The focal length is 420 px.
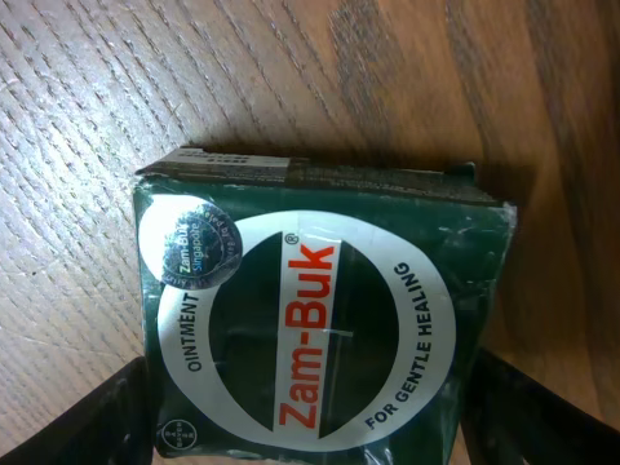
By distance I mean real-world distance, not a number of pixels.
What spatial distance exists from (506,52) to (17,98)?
99mm

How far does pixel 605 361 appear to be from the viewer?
10.6 cm

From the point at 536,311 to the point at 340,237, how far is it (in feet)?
0.203

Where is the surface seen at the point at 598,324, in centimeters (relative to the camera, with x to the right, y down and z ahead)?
(6.9, 2.2, 10.2)

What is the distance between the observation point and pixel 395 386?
7.8cm

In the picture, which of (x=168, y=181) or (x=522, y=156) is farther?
(x=522, y=156)

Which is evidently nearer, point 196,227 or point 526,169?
point 196,227

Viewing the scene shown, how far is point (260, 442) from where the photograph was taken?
8.3cm

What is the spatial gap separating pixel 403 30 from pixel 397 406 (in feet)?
0.231

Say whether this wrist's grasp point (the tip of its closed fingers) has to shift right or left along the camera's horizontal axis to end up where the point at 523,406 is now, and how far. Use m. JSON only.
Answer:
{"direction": "right", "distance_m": 0.039}

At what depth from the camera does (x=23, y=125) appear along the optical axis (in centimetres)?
8.8

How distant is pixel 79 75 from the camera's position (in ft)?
0.273

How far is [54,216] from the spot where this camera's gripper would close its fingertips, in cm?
6.8

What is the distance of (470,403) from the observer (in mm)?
87

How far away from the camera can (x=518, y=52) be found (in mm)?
79

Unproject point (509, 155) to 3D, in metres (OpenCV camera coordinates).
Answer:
(0.041, -0.016, 0.087)

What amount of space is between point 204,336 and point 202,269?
1.3cm

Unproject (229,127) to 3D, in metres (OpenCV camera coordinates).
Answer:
(-0.017, -0.022, 0.086)

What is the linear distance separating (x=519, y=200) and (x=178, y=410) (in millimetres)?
82

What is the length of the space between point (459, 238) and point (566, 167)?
0.126 feet

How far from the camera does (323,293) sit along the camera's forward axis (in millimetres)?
71

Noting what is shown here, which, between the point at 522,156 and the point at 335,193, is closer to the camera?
the point at 335,193

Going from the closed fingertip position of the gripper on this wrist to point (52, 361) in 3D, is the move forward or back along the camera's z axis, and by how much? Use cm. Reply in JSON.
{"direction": "forward", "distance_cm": 1.8}

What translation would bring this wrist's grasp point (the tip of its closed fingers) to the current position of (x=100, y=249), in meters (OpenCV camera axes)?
(-0.046, -0.030, 0.004)

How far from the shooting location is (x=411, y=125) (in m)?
0.085
